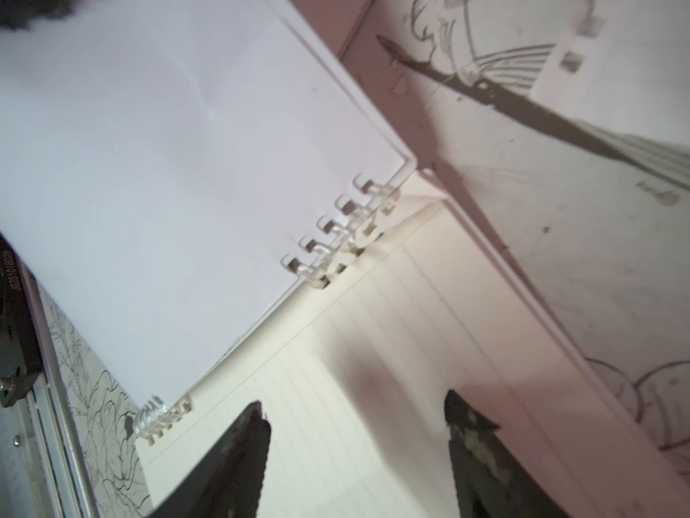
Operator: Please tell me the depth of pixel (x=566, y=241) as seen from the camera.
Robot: 3.5 in.
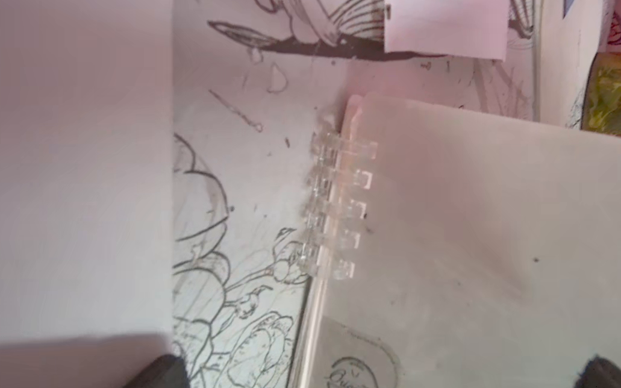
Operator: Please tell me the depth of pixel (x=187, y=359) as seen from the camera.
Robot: 4.5 in.
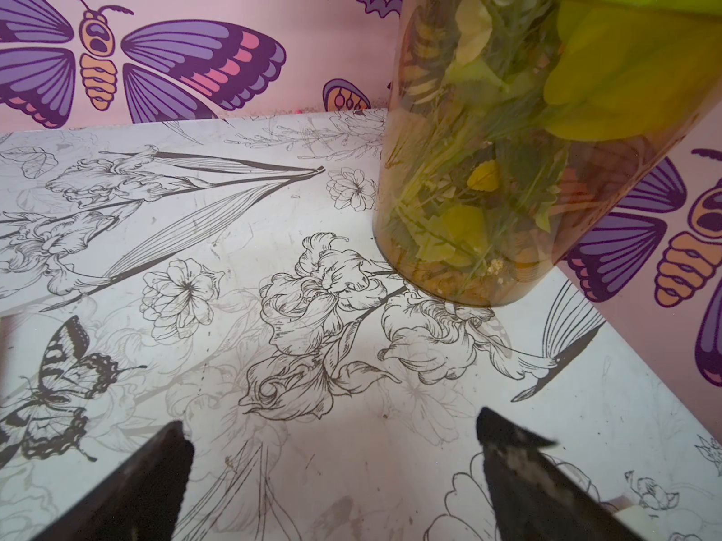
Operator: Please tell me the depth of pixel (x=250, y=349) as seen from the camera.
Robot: 7.4 in.
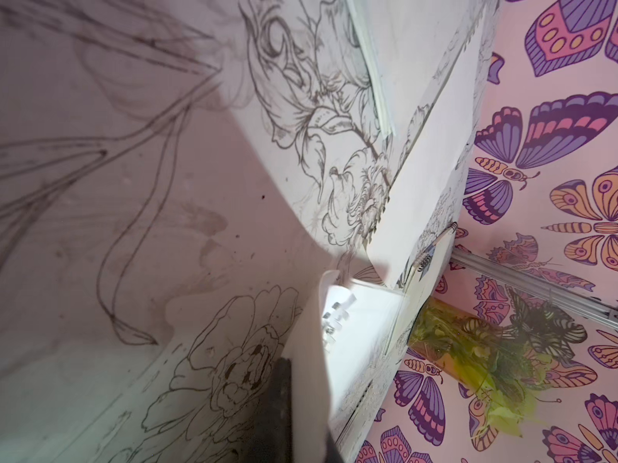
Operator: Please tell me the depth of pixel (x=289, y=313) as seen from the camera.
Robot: 6.4 in.
